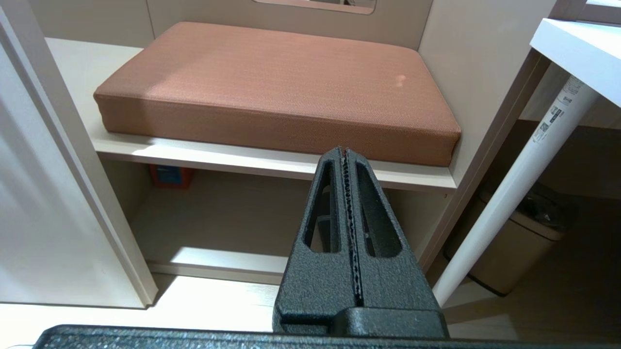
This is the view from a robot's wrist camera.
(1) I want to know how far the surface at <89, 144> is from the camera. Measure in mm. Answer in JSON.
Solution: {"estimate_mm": 501}
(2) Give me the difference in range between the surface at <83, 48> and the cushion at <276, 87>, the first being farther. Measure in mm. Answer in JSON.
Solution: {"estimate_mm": 262}
